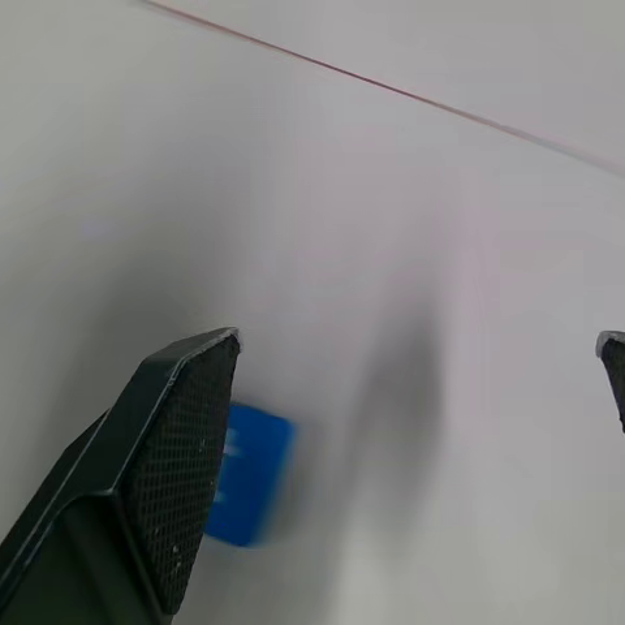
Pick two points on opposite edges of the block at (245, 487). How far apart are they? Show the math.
True span: about 3.2 cm
Endpoints: (231, 545), (264, 412)
Span in the image = sqrt((264 - 231)^2 + (545 - 412)^2) = 137 px
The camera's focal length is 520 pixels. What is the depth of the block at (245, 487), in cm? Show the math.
Depth = focal length * true span / span in the image = 520 * 3.2 / 137 = 12.1 cm
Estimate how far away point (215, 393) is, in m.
0.088
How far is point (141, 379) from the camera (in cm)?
7.1
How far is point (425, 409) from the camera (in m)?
0.152
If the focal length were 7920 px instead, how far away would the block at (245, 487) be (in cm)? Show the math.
Depth = focal length * true span / span in the image = 7920 * 3.2 / 137 = 185.0 cm
